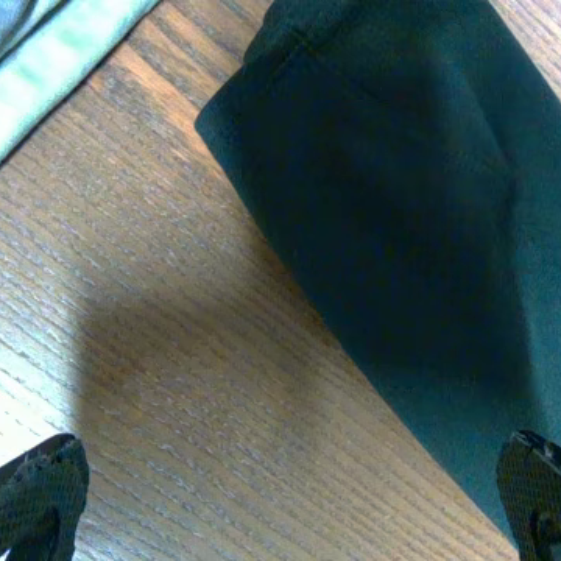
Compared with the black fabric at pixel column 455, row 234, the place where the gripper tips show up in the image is lower.
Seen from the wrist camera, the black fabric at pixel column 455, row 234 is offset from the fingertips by 5.6 cm right.
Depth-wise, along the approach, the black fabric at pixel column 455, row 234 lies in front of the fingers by 9.3 cm.
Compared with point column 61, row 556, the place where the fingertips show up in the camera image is higher.
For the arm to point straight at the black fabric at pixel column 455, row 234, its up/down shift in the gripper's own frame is 1.0 cm up.
